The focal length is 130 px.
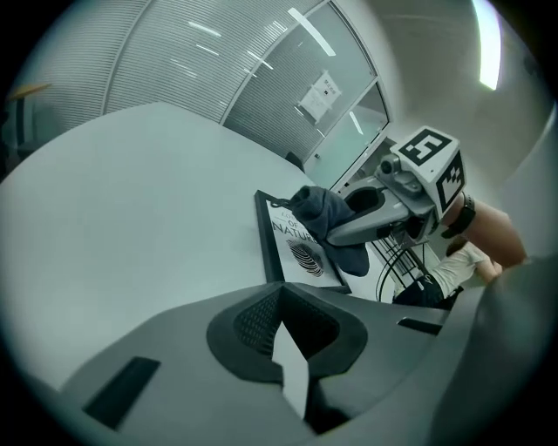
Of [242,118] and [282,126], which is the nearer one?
[242,118]

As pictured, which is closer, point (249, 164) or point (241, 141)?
point (249, 164)

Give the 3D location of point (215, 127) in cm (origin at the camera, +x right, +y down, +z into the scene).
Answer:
(-28.6, -41.9, 48.0)

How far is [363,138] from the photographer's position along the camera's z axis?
1.874 m

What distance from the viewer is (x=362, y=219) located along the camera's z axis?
0.136m

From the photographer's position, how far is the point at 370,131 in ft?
5.849

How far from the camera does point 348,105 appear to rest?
1.212 meters

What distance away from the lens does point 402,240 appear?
5.95 inches

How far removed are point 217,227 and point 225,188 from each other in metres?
0.090

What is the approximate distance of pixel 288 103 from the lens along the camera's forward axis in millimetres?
1031

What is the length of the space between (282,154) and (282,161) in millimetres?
858

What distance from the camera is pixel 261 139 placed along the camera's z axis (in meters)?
1.242

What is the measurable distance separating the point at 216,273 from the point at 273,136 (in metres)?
1.492

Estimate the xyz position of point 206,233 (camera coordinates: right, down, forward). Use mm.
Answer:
(-75, 13, 123)

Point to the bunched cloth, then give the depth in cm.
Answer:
(324, 216), 13.1 cm

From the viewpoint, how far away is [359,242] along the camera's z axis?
0.472ft

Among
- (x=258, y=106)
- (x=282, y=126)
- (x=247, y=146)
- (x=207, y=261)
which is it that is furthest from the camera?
(x=282, y=126)

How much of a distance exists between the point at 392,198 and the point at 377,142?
2.863 meters
